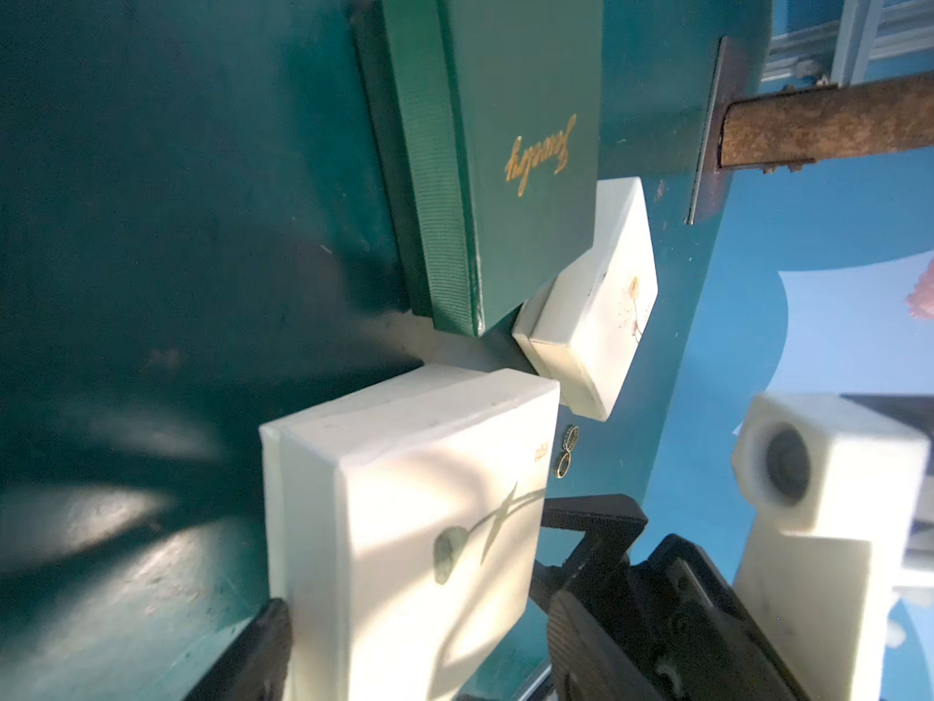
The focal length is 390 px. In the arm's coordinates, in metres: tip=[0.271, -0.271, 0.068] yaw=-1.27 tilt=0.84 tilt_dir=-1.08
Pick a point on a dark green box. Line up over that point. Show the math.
Dark green box: pixel (481, 74)
Where the gripper would land: (407, 583)
Offset right in the picture: about 0.038 m
Offset up in the picture: about 0.112 m
Picture right, in the arm's axes = (cos(yaw), sin(yaw)) = (cos(-1.27), sin(-1.27)) = (0.296, -0.955)
Picture up, in the arm's axes = (-sin(yaw), cos(yaw)) = (0.955, 0.296)
Move = offset right * picture right + offset up * picture up = 0.038 * (0.296, -0.955) + 0.112 * (0.955, 0.296) = (0.118, -0.003) m
Target = tip + move = (0.271, -0.271) + (0.118, -0.003) = (0.389, -0.274) m
Length of the move = sqrt(0.118^2 + (-0.003)^2) = 0.118 m
Already lined up (within 0.02 m)? 0.118 >= 0.02, so no
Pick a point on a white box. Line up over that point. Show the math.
White box: pixel (407, 471)
Where the gripper would land: (407, 583)
Offset right in the picture: about 0.002 m
Offset up in the picture: about 0.030 m
Picture right, in the arm's axes = (cos(yaw), sin(yaw)) = (cos(-1.27), sin(-1.27)) = (0.296, -0.955)
Picture up, in the arm's axes = (-sin(yaw), cos(yaw)) = (0.955, 0.296)
Move = offset right * picture right + offset up * picture up = 0.002 * (0.296, -0.955) + 0.030 * (0.955, 0.296) = (0.029, 0.007) m
Target = tip + move = (0.271, -0.271) + (0.029, 0.007) = (0.300, -0.264) m
Length of the move = sqrt(0.029^2 + 0.007^2) = 0.030 m
Already lined up (within 0.02 m)? 0.030 >= 0.02, so no
